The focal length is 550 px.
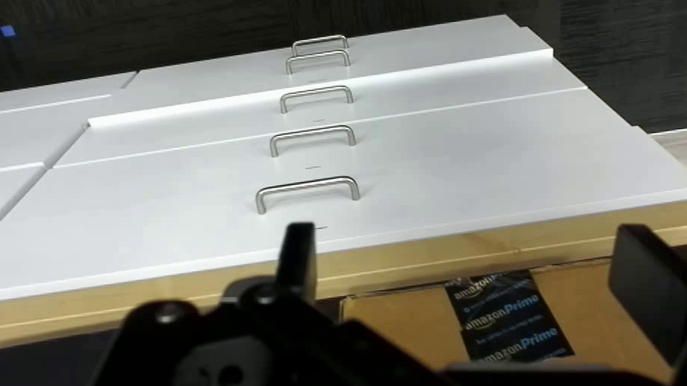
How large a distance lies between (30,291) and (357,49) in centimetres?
72.6

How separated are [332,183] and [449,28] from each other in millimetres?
637

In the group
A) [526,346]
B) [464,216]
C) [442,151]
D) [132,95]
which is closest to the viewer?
[526,346]

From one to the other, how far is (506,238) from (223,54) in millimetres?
985

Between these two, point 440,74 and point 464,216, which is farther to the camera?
point 440,74

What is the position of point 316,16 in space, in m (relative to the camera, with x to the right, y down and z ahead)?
(-0.062, -0.407, 1.268)

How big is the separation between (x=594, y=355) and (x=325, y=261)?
243mm

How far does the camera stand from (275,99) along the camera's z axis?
3.015ft

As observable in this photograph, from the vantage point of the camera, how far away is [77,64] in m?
1.316

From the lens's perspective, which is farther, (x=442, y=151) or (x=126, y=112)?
(x=126, y=112)

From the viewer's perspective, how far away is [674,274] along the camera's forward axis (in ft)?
0.419

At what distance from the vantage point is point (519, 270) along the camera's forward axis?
1.442ft

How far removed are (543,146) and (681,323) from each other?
54.3 centimetres

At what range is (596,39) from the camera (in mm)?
1317

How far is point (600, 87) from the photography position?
4.549 ft

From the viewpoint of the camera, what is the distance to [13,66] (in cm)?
131.6

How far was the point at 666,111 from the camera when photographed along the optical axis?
1.433 m

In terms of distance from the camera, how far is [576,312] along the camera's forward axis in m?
0.400

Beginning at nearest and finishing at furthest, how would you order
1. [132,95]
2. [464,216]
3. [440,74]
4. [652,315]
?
[652,315], [464,216], [440,74], [132,95]

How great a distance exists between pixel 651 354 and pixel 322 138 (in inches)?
19.30

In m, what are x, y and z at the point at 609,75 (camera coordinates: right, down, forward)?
(0.671, -0.297, 1.369)

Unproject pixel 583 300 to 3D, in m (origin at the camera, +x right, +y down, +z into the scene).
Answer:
(0.181, 0.081, 0.409)

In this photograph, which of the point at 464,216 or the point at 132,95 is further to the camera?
the point at 132,95
